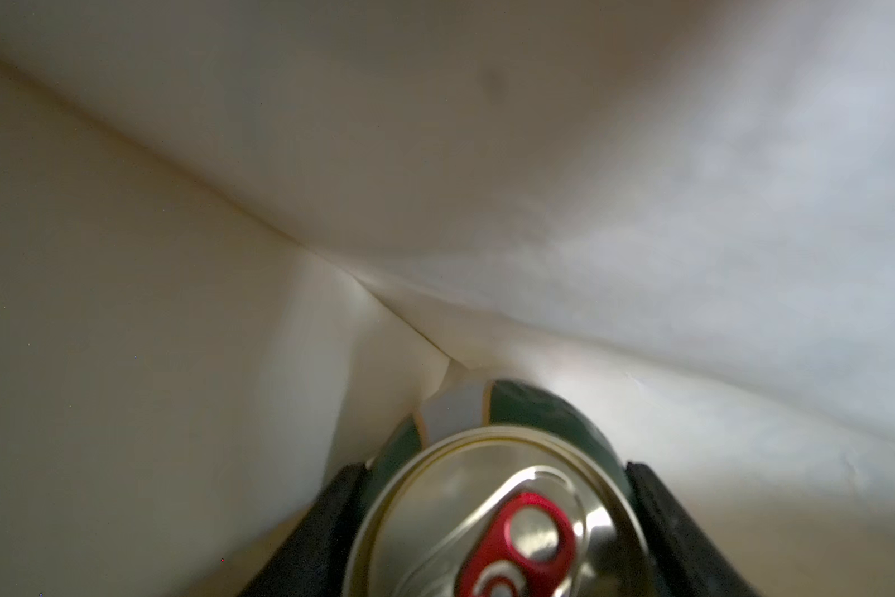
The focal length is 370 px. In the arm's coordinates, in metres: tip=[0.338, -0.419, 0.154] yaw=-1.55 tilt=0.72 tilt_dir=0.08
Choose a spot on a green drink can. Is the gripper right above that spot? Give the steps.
Green drink can: at (499, 541)
Going straight down, the gripper lands at: (497, 492)
Error right in the image: about 0.001 m
Error up in the image: about -0.001 m
Image right, in the arm's axes = (cos(yaw), sin(yaw)) = (cos(-1.55), sin(-1.55)) = (0.021, -1.000)
Image up, in the arm's axes = (-sin(yaw), cos(yaw)) = (1.000, 0.021)
Move = error right * image right + error up * image up = 0.001 * (0.021, -1.000) + (-0.001) * (1.000, 0.021) = (-0.001, -0.001) m
New position = tip + move = (0.338, -0.419) + (-0.001, -0.001) = (0.337, -0.420) m
Length of the move = sqrt((-0.001)^2 + (-0.001)^2) = 0.001 m
Lined up (within 0.02 m)? 0.001 < 0.02, so yes
